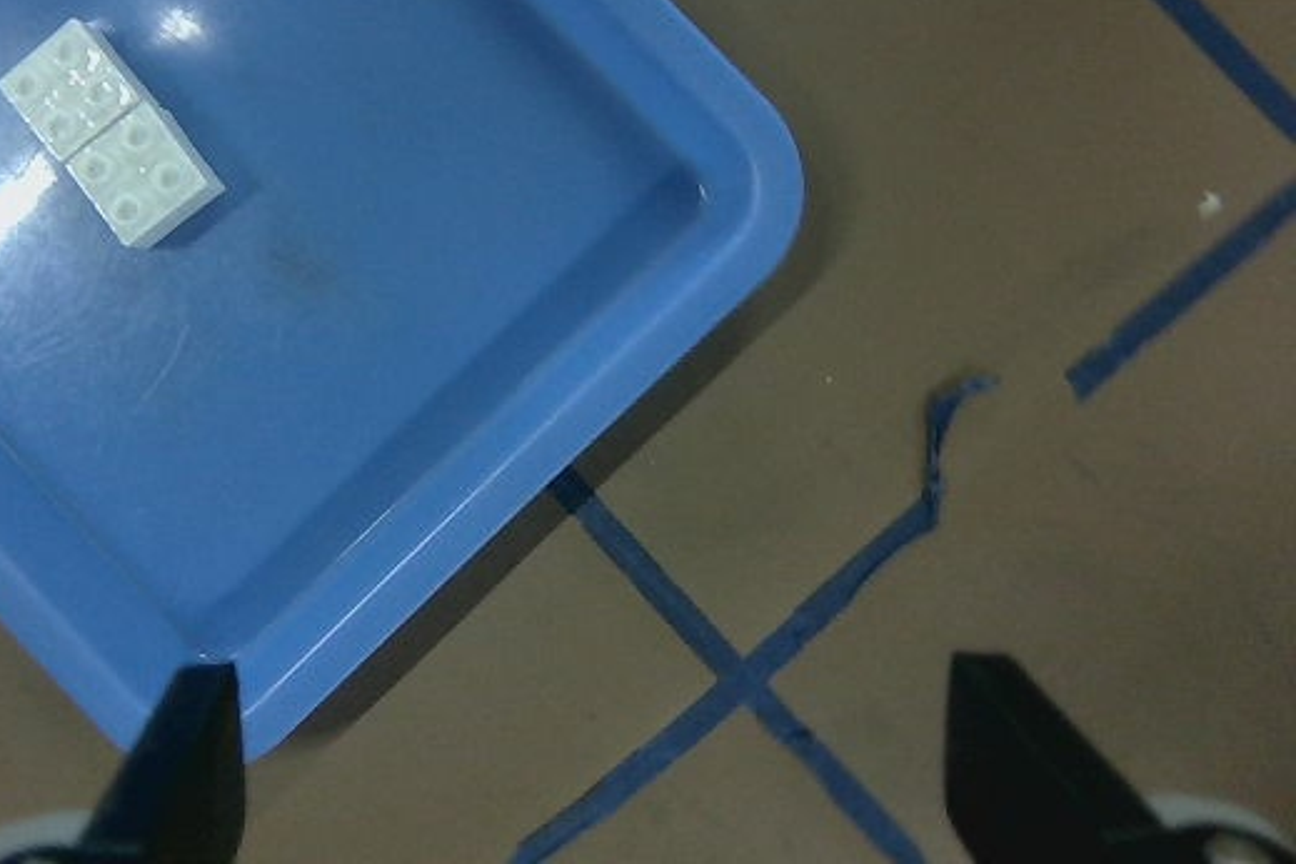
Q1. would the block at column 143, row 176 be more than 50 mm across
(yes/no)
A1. No.

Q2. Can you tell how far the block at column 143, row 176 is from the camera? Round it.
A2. Around 35 cm.

